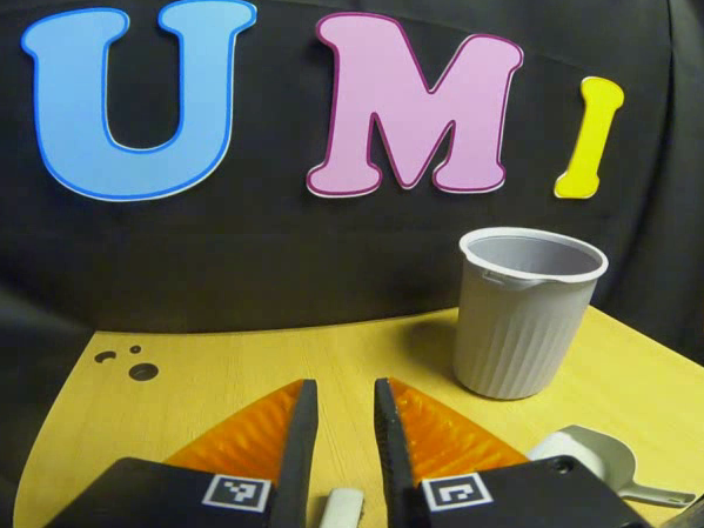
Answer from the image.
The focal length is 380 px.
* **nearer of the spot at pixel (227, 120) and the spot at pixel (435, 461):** spot at pixel (435, 461)
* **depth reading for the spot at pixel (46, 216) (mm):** 408
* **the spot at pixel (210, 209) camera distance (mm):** 478
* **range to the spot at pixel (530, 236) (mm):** 544
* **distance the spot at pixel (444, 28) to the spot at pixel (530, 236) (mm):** 378
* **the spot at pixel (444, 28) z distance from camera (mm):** 416
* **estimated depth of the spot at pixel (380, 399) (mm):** 134
